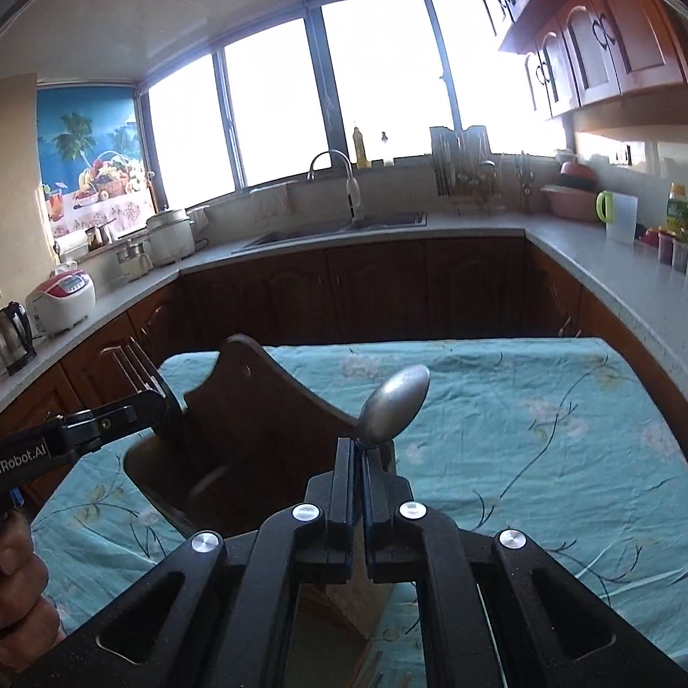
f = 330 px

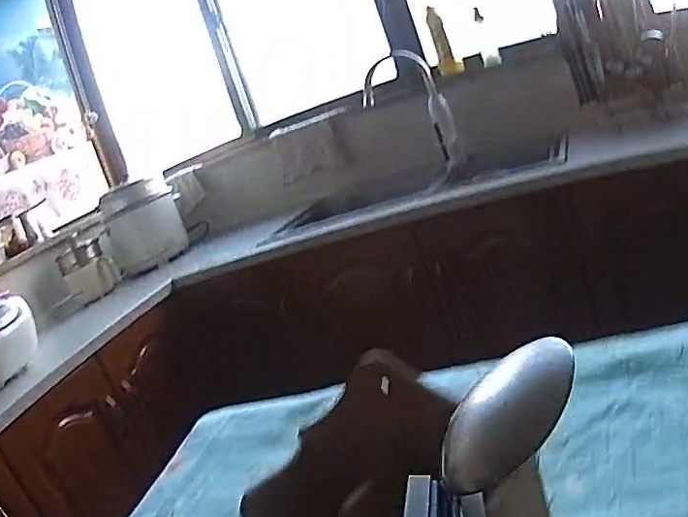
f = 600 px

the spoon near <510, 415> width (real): 0.02 metres
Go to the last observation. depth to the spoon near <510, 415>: 0.11 metres
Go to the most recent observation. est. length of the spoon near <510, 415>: 0.04 metres
